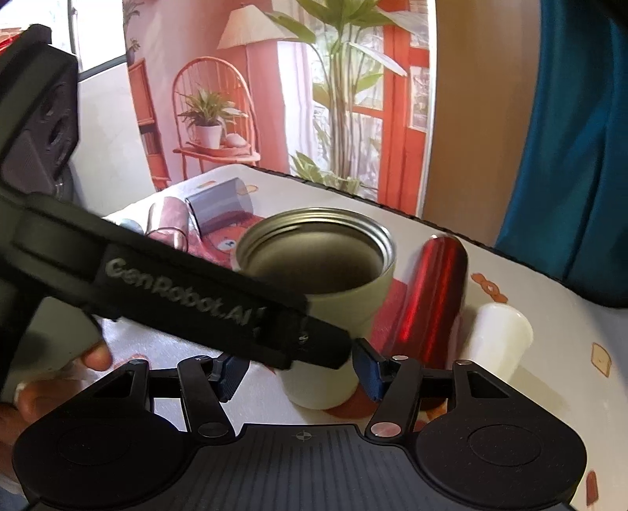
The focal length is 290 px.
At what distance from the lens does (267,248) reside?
17.3 centimetres

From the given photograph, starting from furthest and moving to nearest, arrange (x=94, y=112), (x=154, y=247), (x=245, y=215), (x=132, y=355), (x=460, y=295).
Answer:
1. (x=94, y=112)
2. (x=245, y=215)
3. (x=132, y=355)
4. (x=460, y=295)
5. (x=154, y=247)

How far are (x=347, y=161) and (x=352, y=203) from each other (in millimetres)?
255

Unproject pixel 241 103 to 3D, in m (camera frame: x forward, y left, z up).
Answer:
(0.729, 0.173, 0.496)

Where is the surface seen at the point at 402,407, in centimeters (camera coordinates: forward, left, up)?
(6.6, -2.6, -3.4)

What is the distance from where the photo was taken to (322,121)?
0.642 meters

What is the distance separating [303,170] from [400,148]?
0.288 meters

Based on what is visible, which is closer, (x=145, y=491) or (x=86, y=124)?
(x=145, y=491)

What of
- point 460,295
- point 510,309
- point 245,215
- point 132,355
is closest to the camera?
point 510,309

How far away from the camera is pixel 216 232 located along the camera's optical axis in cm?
41.8

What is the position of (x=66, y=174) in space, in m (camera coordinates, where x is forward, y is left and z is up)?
(1.307, 1.474, 0.630)

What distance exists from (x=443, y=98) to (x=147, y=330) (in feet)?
2.021

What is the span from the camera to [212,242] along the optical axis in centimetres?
39.9

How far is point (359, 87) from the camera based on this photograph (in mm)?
537

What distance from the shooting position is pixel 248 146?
816mm

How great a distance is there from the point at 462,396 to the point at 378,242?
0.091 m

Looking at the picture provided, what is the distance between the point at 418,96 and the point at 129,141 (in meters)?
1.598

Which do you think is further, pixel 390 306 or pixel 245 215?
pixel 245 215

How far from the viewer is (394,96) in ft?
1.683

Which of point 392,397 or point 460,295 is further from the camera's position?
point 460,295

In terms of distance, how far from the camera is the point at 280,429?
5.9 cm

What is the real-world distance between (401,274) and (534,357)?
18.3cm

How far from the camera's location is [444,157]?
49.8 cm
